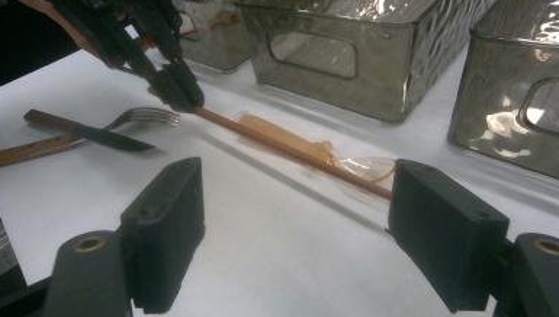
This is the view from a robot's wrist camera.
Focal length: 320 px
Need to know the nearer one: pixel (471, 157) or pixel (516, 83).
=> Pixel (516, 83).
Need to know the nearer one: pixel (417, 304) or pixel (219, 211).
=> Pixel (417, 304).
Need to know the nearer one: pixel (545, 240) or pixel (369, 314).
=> Pixel (545, 240).
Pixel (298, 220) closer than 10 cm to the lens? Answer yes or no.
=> No.
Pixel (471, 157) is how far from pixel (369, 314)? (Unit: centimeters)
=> 12.2 cm.
